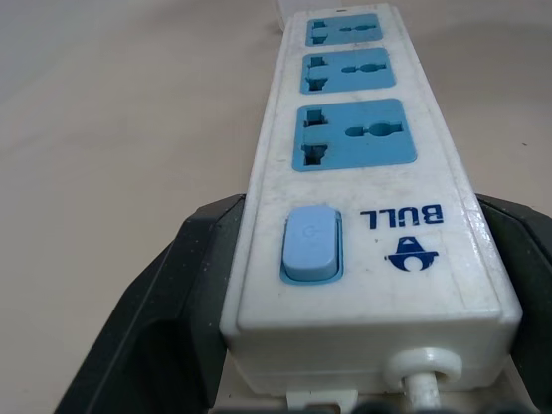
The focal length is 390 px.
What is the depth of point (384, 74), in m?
0.135
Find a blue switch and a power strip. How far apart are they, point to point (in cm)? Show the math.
Blue switch: at (312, 244), depth: about 7.7 cm
Power strip: at (370, 285), depth: about 7.3 cm
Difference in the image plane: about 1.3 cm
Depth difference = 7.7 - 7.3 = 0.4 cm
Straight-line distance = sqrt(difference in the image plane^2 + depth difference^2) = sqrt(1.3^2 + 0.4^2) = 1.4 cm
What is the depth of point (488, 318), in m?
0.066
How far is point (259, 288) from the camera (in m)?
0.074
